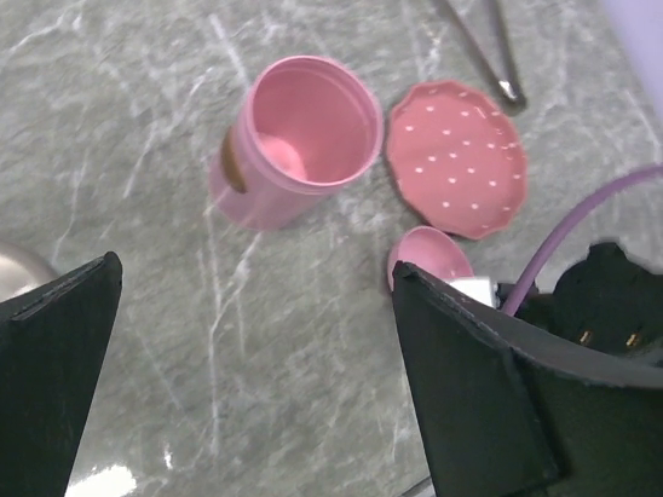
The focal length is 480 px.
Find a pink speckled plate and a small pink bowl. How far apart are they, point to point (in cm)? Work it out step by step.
Pink speckled plate: pixel (454, 152), depth: about 56.9 cm
Small pink bowl: pixel (425, 247), depth: about 52.4 cm
Gap across the image: about 12.1 cm
Depth gap = 56.9 - 52.4 = 4.5 cm
Distance = sqrt(gap across the image^2 + depth gap^2) = sqrt(12.1^2 + 4.5^2) = 12.9 cm
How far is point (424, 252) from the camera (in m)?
0.523
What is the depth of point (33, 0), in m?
0.461
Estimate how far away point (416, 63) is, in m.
0.596
